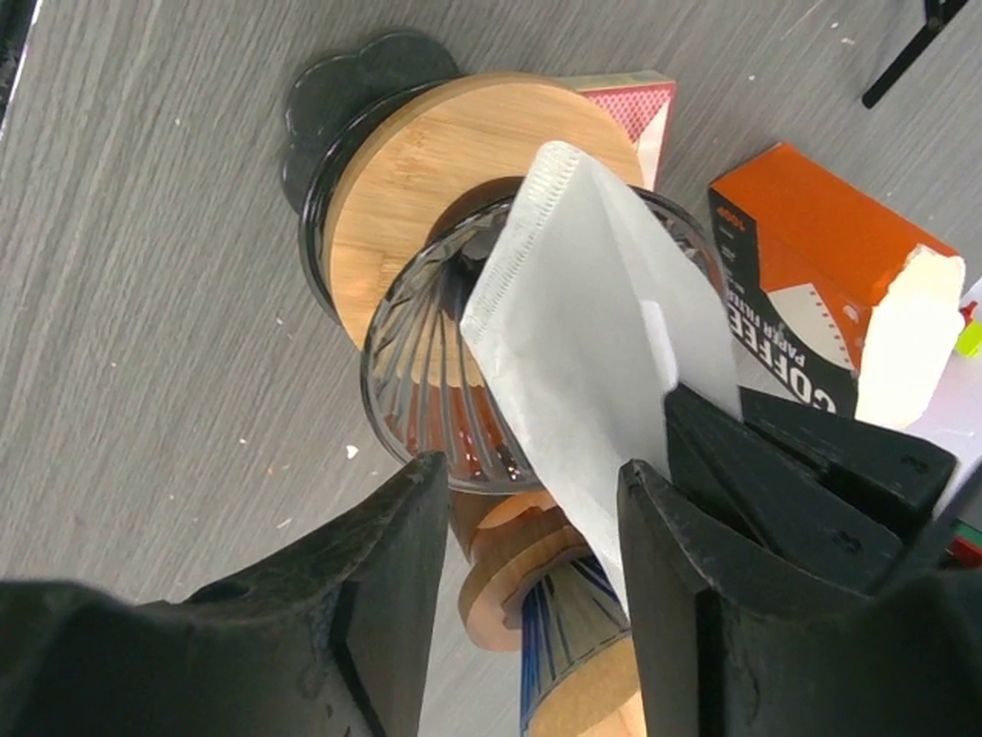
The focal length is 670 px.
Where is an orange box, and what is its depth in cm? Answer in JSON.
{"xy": [843, 277], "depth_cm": 32.3}
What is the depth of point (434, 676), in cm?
62.8
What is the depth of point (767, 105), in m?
0.38
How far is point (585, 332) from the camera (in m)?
0.17
